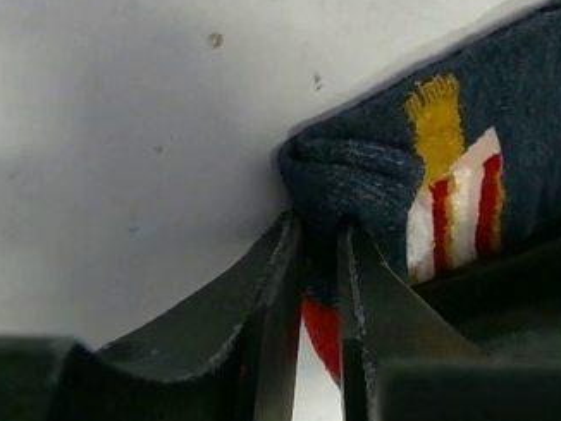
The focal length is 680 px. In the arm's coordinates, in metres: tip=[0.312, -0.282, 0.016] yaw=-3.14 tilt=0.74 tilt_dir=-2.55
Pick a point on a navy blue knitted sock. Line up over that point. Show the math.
Navy blue knitted sock: at (493, 143)
Where the gripper would land: (320, 228)
Offset right in the picture ~ 0.048 m
Offset up in the picture ~ 0.009 m
Picture right, in the arm's axes = (cos(yaw), sin(yaw)) = (cos(-3.14), sin(-3.14)) = (-1.000, -0.002)
Picture up, in the arm's axes = (-sin(yaw), cos(yaw)) = (0.002, -1.000)
Move = offset right * picture right + offset up * picture up = 0.048 * (-1.000, -0.002) + 0.009 * (0.002, -1.000) = (-0.048, -0.009) m
Target = tip + move = (0.312, -0.282) + (-0.048, -0.009) = (0.264, -0.291) m
Distance to move = sqrt((-0.048)**2 + (-0.009)**2) = 0.049 m
Lined up already (within 0.02 m)? 0.049 >= 0.02, so no
